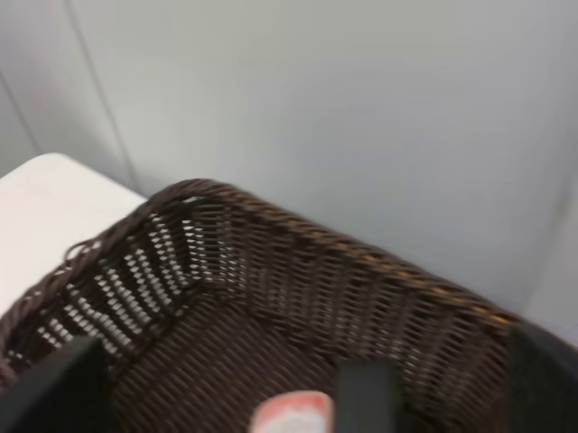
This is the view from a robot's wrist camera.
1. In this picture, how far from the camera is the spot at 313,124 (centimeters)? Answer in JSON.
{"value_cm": 42}
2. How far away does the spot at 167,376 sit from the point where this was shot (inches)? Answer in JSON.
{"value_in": 17}
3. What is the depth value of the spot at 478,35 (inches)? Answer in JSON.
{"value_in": 12}
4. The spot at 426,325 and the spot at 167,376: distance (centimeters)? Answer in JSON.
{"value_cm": 20}
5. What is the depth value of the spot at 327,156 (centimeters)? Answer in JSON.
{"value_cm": 43}
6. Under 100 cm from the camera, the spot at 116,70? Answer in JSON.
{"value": true}
